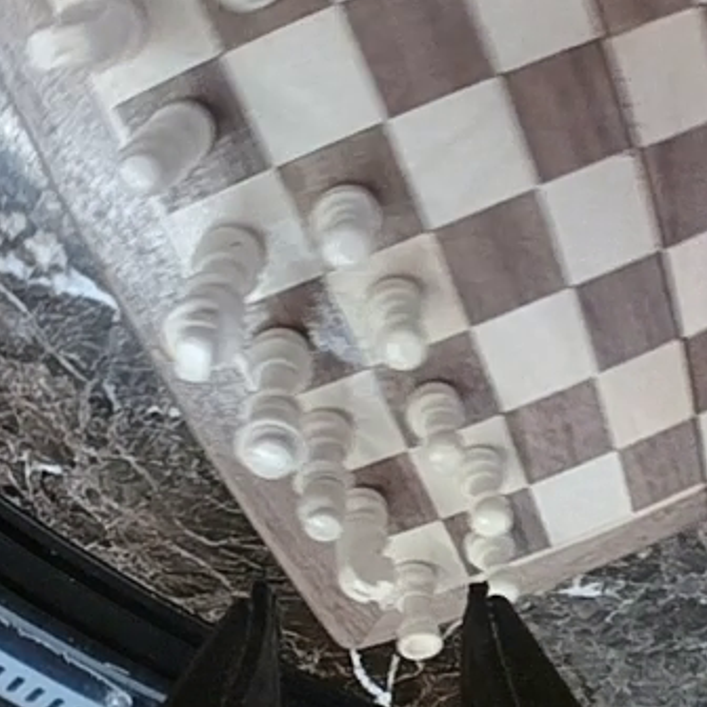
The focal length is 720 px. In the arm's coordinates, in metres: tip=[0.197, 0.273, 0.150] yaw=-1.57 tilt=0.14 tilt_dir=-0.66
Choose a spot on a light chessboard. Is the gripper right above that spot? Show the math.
Light chessboard: pixel (586, 108)
Spot straight below the gripper: (336, 329)
Offset right in the picture ≈ 0.063 m
Offset up in the picture ≈ 0.059 m
Picture right, in the arm's axes = (cos(yaw), sin(yaw)) = (cos(-1.57), sin(-1.57)) = (0.001, -1.000)
Picture up, in the arm's axes = (-sin(yaw), cos(yaw)) = (1.000, 0.001)
Move = offset right × picture right + offset up × picture up = 0.063 × (0.001, -1.000) + 0.059 × (1.000, 0.001) = (0.059, -0.063) m
Goal = tip + move = (0.197, 0.273) + (0.059, -0.063) = (0.256, 0.210) m
Distance to move = √(0.059² + (-0.063)²) = 0.086 m
Lined up (within 0.02 m)? 0.086 ≥ 0.02, so no
